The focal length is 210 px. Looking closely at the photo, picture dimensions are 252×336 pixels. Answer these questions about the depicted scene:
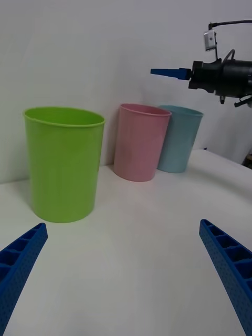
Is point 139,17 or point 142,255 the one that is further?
point 139,17

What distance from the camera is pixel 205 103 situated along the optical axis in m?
0.912

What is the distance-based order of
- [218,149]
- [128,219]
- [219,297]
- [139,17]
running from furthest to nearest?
[218,149] → [139,17] → [128,219] → [219,297]

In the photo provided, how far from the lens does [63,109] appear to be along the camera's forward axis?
0.468 m

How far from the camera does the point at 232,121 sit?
3.685ft

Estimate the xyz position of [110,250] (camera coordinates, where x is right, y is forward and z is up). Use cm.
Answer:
(-2.9, 38.7, -15.2)

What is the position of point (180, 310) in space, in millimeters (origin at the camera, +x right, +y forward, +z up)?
(82, 303, -210)

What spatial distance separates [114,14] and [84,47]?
0.114m

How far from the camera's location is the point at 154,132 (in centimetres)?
56.3

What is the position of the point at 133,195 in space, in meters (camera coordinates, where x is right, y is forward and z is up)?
(0.023, 0.564, -0.072)

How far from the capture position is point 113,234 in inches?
16.68

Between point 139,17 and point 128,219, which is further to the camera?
point 139,17

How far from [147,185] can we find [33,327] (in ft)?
1.427

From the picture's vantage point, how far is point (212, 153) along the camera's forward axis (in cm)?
99.7

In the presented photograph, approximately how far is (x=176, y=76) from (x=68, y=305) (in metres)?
0.500

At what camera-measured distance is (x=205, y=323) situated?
0.960 ft

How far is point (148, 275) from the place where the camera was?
34.7 cm

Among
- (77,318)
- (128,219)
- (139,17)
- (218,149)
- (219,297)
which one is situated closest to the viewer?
(77,318)

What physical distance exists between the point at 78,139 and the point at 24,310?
264 millimetres

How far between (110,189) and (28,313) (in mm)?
343

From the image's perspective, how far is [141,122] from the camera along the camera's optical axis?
21.44 inches

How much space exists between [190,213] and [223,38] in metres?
0.720
